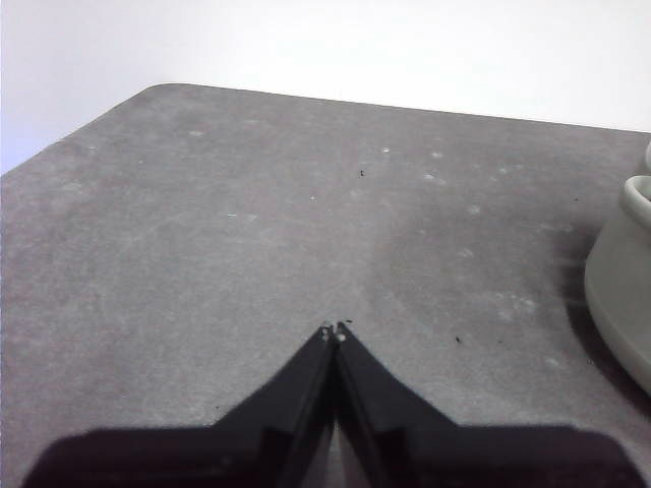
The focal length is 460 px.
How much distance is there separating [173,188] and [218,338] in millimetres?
214

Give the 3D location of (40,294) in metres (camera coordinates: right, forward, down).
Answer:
(-0.194, 0.308, 0.033)

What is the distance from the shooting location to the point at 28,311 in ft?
0.962

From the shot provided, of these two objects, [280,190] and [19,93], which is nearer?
[280,190]

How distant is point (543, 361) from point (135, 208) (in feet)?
1.137

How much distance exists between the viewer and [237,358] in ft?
0.903

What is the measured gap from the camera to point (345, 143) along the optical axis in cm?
59.4

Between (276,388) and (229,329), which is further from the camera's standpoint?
(229,329)

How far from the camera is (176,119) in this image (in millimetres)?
619

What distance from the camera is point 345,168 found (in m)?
0.527

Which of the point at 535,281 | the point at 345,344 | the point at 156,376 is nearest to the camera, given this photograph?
the point at 345,344

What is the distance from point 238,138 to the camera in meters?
0.578

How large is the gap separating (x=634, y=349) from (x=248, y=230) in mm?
287

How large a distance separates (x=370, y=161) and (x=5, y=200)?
36.6cm

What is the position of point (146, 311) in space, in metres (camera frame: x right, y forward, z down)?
(-0.121, 0.302, 0.044)

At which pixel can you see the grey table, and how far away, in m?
[255,234], 0.392 m

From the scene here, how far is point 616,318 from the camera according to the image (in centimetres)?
27.1

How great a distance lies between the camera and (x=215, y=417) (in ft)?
0.791

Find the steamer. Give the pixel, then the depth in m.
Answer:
(623, 295), 0.267 m
